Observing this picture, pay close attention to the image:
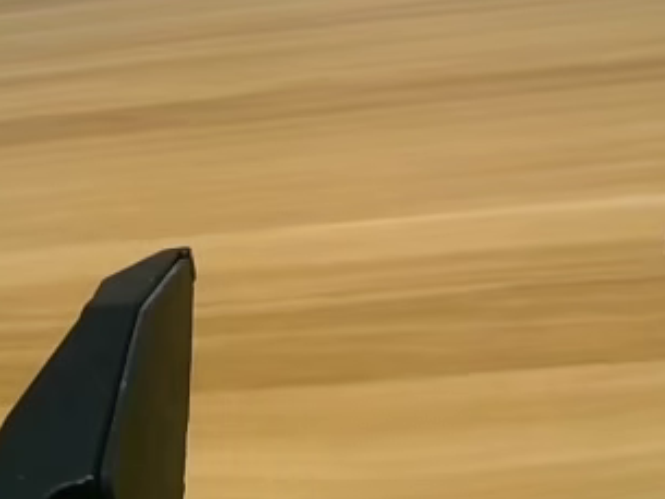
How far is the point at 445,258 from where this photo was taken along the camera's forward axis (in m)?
0.249

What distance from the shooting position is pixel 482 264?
24.5 cm

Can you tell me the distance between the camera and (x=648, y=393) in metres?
0.195

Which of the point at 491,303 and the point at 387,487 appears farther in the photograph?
the point at 491,303

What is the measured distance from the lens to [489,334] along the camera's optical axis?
21.9cm

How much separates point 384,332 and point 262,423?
42 millimetres

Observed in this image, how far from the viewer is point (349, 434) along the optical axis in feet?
0.647

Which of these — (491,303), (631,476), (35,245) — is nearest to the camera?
(631,476)

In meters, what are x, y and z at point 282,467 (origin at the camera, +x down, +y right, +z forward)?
(0.048, -0.011, 0.192)

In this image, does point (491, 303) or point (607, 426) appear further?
point (491, 303)

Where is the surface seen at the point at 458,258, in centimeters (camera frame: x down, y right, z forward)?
(0.2, 3.6, 24.9)

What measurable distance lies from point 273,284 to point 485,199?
0.074 metres

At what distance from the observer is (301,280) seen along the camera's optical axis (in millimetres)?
251

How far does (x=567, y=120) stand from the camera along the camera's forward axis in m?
0.310

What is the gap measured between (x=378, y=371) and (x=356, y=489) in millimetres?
37

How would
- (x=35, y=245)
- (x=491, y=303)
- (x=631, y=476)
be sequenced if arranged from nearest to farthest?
(x=631, y=476) < (x=491, y=303) < (x=35, y=245)

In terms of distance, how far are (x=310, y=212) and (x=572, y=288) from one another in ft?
0.296

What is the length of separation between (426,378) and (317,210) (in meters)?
0.088

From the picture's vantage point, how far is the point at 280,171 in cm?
30.7

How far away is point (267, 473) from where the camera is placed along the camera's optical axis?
7.50 inches

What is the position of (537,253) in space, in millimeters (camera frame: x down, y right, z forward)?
(1, 58, 245)

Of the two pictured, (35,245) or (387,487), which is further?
(35,245)

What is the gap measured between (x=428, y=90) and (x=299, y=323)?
5.87 inches
